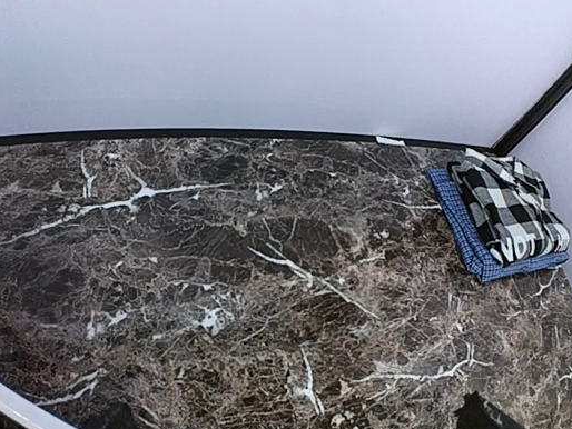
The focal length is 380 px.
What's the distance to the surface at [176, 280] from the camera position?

36.6 cm

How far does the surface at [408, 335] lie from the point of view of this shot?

42.5 cm

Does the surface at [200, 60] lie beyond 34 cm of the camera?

yes

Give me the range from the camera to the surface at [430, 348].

42.4 cm

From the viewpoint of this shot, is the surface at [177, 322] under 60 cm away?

yes

